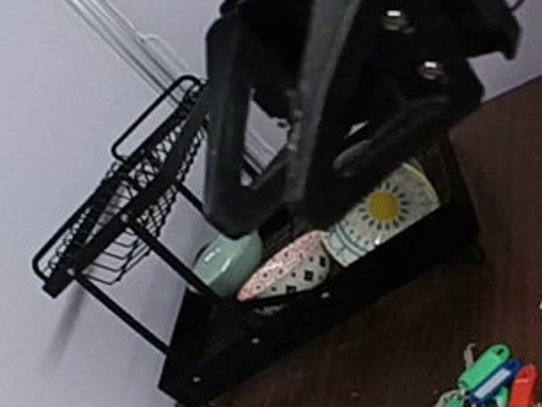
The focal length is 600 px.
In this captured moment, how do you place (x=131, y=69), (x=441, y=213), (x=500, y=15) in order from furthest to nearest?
(x=131, y=69), (x=441, y=213), (x=500, y=15)

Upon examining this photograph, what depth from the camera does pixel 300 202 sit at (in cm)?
15.6

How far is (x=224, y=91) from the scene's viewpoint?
7.58 inches

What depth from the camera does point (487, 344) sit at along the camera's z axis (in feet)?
1.454

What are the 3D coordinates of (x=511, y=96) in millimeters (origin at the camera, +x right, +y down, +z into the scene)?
(297, -140, 698)

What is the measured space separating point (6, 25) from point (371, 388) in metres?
0.716

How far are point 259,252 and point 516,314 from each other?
1.194 ft

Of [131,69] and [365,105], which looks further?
[131,69]

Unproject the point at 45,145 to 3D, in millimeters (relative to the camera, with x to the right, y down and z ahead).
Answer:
(-315, -83, 791)

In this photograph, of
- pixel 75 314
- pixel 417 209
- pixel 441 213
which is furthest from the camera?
pixel 75 314

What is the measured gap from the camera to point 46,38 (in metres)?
0.852

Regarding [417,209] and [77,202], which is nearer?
[417,209]

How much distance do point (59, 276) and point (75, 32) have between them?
18.54 inches

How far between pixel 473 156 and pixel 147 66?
0.550 metres

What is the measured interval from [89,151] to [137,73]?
0.591 ft

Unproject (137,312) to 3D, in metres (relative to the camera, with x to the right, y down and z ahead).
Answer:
(-0.184, 0.145, 0.791)

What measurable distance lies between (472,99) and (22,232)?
2.185 ft

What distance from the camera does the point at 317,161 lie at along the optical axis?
156 mm

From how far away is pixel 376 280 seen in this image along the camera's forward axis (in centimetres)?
54.4

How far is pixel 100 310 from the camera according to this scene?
75.8 centimetres

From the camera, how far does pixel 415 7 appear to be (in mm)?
168

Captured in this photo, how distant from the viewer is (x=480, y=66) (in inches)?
28.52

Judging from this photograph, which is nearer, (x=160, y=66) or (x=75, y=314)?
(x=75, y=314)
